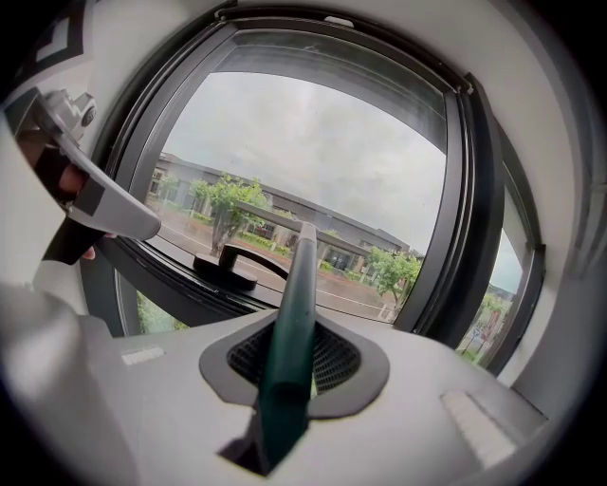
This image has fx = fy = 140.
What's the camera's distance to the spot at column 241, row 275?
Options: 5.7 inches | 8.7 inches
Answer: 8.7 inches
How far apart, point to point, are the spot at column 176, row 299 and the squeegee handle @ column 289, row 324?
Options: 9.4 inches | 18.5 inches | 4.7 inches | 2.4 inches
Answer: 9.4 inches
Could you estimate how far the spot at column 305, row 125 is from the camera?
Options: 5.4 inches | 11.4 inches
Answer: 11.4 inches
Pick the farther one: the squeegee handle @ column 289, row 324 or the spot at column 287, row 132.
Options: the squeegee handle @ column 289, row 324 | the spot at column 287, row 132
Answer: the spot at column 287, row 132
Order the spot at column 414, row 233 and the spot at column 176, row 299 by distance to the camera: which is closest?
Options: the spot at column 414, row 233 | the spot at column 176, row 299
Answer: the spot at column 176, row 299
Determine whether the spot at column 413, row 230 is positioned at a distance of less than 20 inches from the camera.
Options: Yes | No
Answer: Yes
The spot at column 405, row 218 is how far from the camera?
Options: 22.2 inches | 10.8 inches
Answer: 10.8 inches
